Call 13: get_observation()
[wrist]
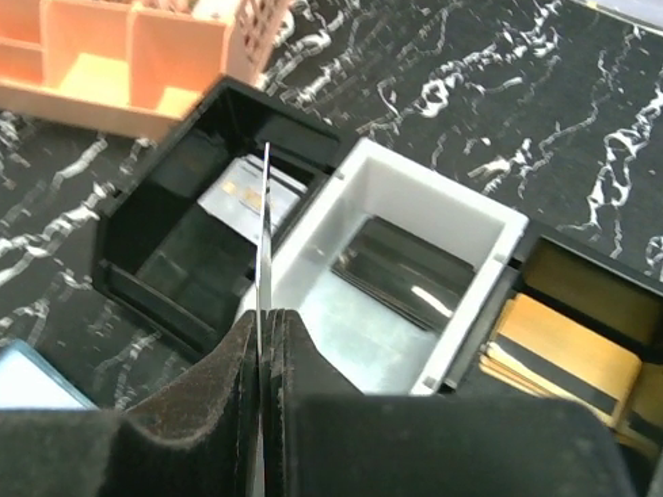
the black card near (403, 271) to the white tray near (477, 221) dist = 7.2 centimeters
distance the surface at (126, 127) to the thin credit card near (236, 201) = 12.7 centimeters
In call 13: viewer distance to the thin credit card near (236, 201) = 42.7 centimeters
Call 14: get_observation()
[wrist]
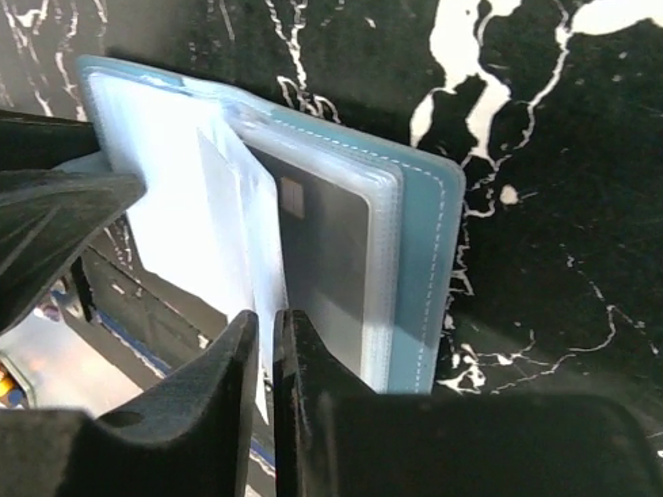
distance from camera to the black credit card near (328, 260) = 16.0 centimeters
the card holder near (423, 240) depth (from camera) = 14.1 centimeters
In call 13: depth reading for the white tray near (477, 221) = 35.2 centimeters
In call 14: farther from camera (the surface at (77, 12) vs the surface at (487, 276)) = the surface at (77, 12)
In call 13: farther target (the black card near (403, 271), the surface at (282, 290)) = the black card near (403, 271)
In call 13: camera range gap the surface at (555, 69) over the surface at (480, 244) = 12.1 centimeters
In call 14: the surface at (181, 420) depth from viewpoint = 6.9 centimeters
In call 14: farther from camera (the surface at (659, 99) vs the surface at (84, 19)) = the surface at (84, 19)
